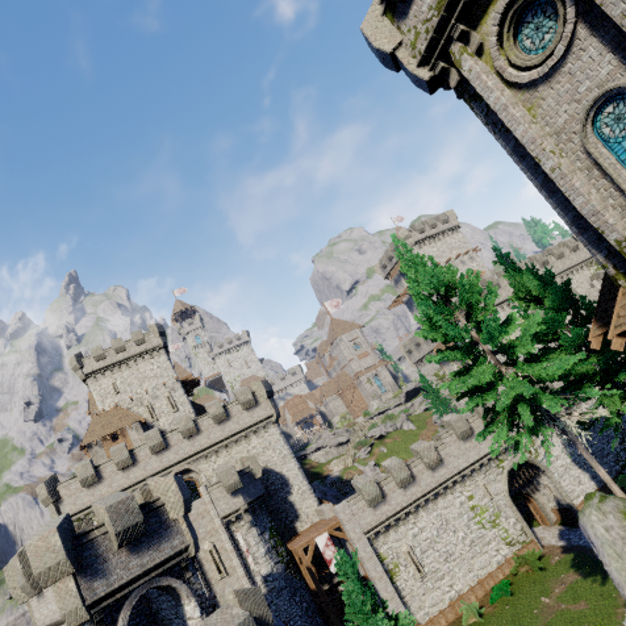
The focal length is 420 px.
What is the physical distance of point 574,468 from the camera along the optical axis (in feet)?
124

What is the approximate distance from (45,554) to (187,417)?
73.4 ft

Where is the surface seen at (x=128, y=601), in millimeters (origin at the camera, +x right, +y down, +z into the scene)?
(-7459, 11671, 15230)

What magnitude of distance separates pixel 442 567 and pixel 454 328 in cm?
2407

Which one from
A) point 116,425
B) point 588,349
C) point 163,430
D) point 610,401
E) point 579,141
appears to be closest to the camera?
point 579,141

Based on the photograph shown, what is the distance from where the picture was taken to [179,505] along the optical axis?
59.8ft

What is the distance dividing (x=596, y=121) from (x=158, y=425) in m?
47.4

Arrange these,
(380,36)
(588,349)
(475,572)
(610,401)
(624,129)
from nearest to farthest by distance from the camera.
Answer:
(624,129) < (380,36) < (610,401) < (588,349) < (475,572)

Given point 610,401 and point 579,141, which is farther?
point 610,401

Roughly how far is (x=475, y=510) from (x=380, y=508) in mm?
8335

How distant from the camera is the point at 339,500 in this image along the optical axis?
57.5m

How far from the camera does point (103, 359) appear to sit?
49.0 m

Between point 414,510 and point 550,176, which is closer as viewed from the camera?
point 550,176

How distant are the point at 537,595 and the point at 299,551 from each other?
1634 centimetres

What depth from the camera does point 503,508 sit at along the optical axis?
34.7 metres

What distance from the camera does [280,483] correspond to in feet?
121

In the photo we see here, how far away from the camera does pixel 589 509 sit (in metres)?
15.3

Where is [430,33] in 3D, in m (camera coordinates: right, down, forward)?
(3.86, -9.30, 15.76)

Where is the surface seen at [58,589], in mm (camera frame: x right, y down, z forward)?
(-9617, 10478, 14084)

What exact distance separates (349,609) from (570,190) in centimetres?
1409

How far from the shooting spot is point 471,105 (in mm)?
16181

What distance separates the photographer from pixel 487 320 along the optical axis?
53.7 feet

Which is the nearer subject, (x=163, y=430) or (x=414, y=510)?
(x=414, y=510)
